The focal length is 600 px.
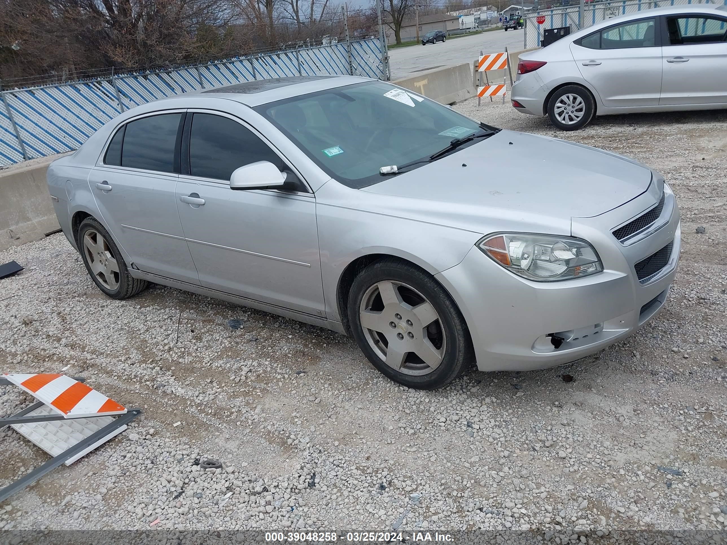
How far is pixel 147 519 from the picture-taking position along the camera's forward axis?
283 centimetres

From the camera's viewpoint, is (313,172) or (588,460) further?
(313,172)

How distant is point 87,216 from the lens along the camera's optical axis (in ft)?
17.0

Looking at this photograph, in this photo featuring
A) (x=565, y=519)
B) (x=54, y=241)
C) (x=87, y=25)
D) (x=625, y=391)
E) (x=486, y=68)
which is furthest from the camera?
(x=87, y=25)

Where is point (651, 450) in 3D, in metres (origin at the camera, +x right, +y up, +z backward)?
(1.36, -0.84, -2.81)

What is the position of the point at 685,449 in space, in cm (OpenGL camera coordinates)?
(150, -83, -279)

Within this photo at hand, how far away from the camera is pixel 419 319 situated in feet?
10.6

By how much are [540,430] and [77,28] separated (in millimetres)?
17814

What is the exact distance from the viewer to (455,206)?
3.08 m

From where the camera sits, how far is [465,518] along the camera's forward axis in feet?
8.54

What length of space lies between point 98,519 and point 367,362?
176 centimetres

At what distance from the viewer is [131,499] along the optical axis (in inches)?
117

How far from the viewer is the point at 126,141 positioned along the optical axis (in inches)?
187

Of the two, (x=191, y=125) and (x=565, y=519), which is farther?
(x=191, y=125)

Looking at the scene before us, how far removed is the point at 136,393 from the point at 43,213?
465cm

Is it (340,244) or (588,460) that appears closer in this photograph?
(588,460)

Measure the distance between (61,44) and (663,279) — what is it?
59.7ft

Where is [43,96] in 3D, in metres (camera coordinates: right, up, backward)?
(-7.34, 4.03, -13.70)

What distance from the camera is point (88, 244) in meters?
5.33

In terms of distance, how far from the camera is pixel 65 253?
6.94 m

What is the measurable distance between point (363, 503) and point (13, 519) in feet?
5.69

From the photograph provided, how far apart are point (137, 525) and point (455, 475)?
1513 mm

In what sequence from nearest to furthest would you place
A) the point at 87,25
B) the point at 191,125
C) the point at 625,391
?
1. the point at 625,391
2. the point at 191,125
3. the point at 87,25
